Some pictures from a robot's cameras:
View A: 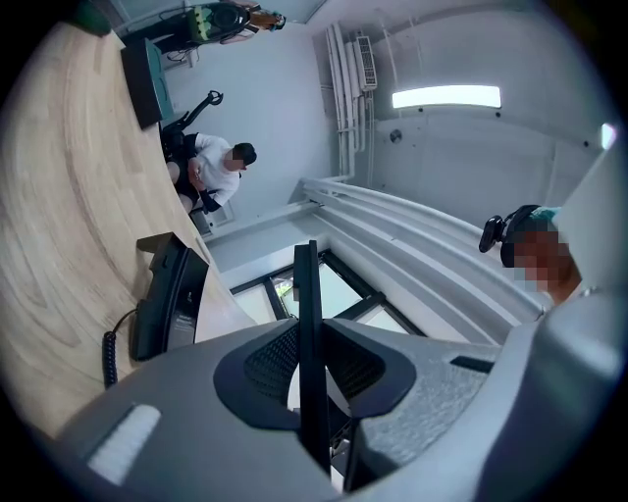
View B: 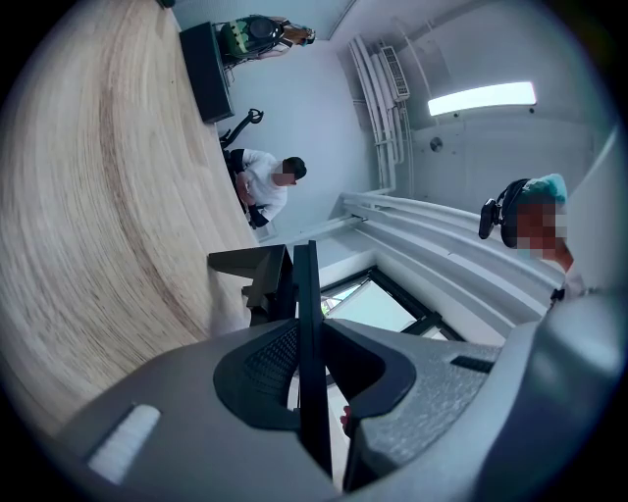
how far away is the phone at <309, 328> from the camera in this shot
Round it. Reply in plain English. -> I'd estimate 0.1 m.
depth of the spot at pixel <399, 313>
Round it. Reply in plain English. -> Maybe 1.2 m.
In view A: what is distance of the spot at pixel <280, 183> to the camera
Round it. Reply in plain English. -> 2.3 m from the camera.
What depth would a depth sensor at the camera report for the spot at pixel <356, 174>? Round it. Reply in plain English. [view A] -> It's 2.4 m away.
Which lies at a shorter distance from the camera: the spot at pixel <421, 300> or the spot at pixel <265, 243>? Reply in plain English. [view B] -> Pretty sure it's the spot at pixel <421, 300>.
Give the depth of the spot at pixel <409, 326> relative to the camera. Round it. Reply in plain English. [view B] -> The camera is 1.0 m from the spot at pixel <409, 326>.
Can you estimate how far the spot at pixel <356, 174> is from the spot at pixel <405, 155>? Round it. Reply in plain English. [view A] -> 0.9 m or so.
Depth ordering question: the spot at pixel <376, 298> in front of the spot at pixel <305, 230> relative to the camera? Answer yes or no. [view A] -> Yes.
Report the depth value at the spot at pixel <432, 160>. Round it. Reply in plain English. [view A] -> Close to 1.5 m.
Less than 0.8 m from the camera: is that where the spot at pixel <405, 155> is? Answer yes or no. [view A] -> No.
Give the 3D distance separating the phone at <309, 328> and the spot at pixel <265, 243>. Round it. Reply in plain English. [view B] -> Roughly 2.1 m.
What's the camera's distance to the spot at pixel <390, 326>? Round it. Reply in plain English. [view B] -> Around 1.2 m.
